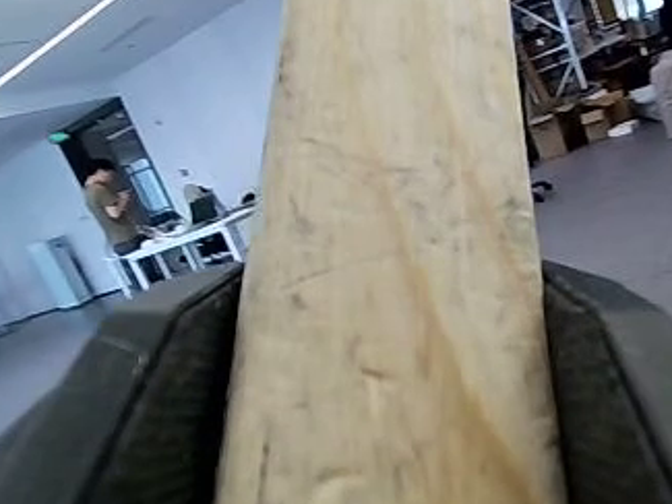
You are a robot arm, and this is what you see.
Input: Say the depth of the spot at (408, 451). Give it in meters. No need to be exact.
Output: It's about 0.07 meters away.
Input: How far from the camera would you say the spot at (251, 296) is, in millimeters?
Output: Close to 78 millimeters.
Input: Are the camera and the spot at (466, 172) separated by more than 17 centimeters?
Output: No
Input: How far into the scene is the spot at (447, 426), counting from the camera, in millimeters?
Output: I'd say 70 millimeters.
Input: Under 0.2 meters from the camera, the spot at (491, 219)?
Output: Yes
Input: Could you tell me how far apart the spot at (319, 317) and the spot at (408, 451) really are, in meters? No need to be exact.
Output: Somewhere around 0.02 meters.
